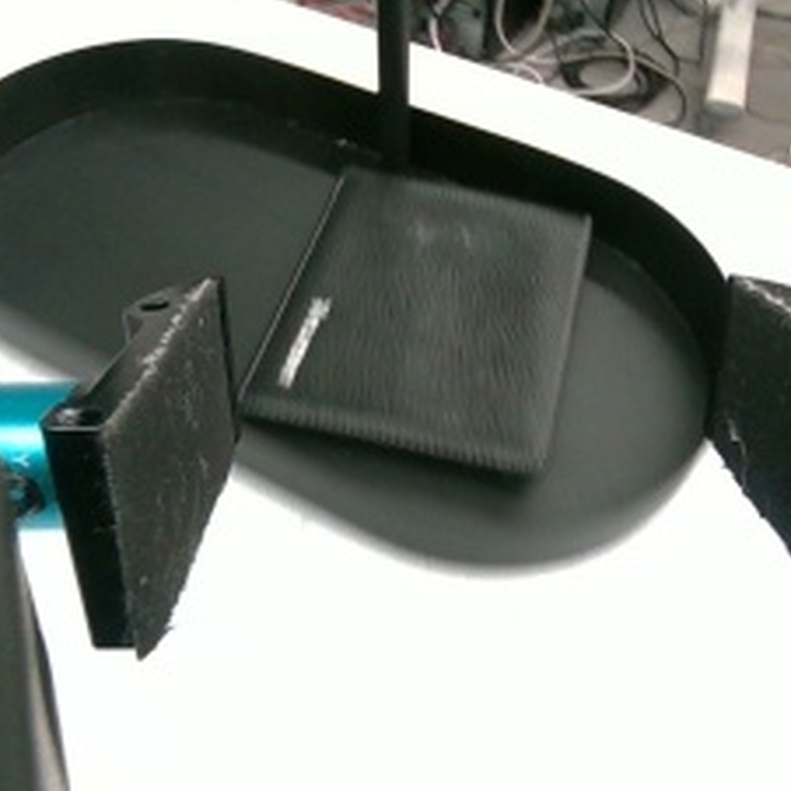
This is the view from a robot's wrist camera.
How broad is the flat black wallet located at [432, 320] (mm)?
About 91 millimeters.

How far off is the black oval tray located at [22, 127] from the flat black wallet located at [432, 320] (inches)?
Best guess: 7.7 inches.

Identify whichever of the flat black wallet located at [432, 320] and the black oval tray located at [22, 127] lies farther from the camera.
The black oval tray is further away.

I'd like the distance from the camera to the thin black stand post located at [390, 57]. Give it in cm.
It's roughly 26.4 centimeters from the lens.

